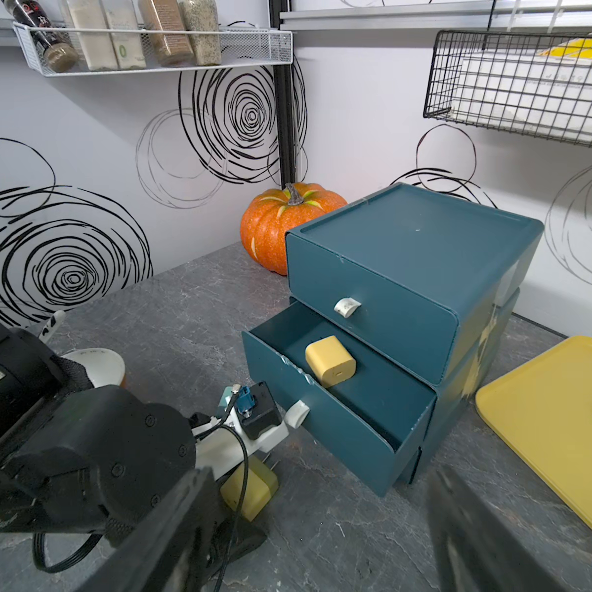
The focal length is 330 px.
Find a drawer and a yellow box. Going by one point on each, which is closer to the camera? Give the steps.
Drawer: at (427, 255), depth ≈ 29.9 cm
Yellow box: at (331, 362), depth ≈ 33.5 cm
Depths: 29.9 < 33.5
Closer to the camera: drawer
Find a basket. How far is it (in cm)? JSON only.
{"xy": [513, 82], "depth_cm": 35.8}
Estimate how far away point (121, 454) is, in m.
0.164
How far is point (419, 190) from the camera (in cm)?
42.6
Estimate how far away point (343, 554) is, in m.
0.314
